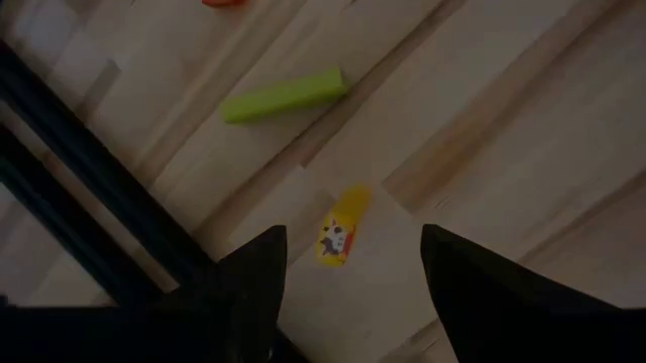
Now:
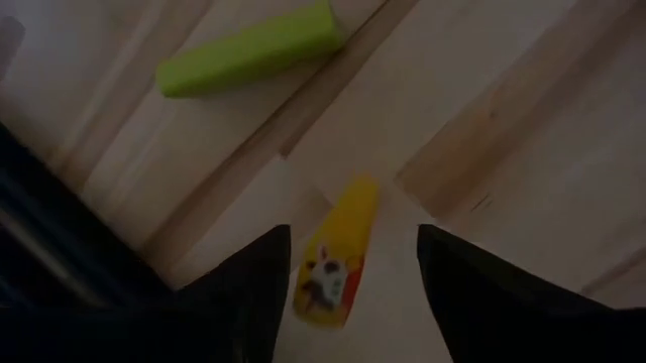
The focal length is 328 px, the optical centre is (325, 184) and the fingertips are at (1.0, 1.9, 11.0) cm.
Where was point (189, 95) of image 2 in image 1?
[240, 122]
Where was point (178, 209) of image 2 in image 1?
[223, 202]
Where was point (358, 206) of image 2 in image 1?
[355, 200]
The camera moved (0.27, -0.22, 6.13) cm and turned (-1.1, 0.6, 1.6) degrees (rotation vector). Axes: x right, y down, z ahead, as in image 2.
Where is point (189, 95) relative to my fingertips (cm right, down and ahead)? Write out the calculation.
In image 1: (240, 122)
Lens distortion: small
Corrected for the turn = (240, 122) rotated by (1.1, -0.6, -1.6) degrees = (234, 118)
Shift in x = 234 − 189 = 45 px
Pixels from centre = 234 − 325 = -91 px
Depth = (focal length × move right − pixels from centre × move ahead) ÷ shift = (328 × 0.27 − (-91) × 6.13) ÷ 45 = (88.56 − (-557.83)) ÷ 45 = 646.39 ÷ 45 = 14.4 cm
Right of the camera = (x − centre x) × depth ÷ focal length = (189 − 325) × 14.4 ÷ 328 = -6.0 cm
Down from the camera = (y − centre y) × depth ÷ focal length = (95 − 184) × 14.4 ÷ 328 = -3.9 cm
Offset = (right, down, depth) − fingertips = (-6.0, -3.9, 14.4) − (1.0, 1.9, 11.0) = (-7.0, -5.8, 3.4) cm
Would the fingertips close on that exact spot? no
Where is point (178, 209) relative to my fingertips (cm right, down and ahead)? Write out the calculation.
In image 1: (223, 202)
Lens distortion: small
Corrected for the turn = (223, 202) rotated by (1.1, -0.6, -1.6) degrees = (220, 199)
Shift in x = 220 − 178 = 42 px
Pixels from centre = 220 − 325 = -105 px
Depth = (focal length × move right − pixels from centre × move ahead) ÷ shift = (328 × 0.27 − (-105) × 6.13) ÷ 42 = (88.56 − (-643.65)) ÷ 42 = 732.21 ÷ 42 = 17.4 cm
Right of the camera = (x − centre x) × depth ÷ focal length = (178 − 325) × 17.4 ÷ 328 = -7.8 cm
Down from the camera = (y − centre y) × depth ÷ focal length = (209 − 184) × 17.4 ÷ 328 = 1.3 cm
Offset = (right, down, depth) − fingertips = (-7.8, 1.3, 17.4) − (1.0, 1.9, 11.0) = (-8.8, -0.6, 6.4) cm
Would the fingertips close on that exact spot? no
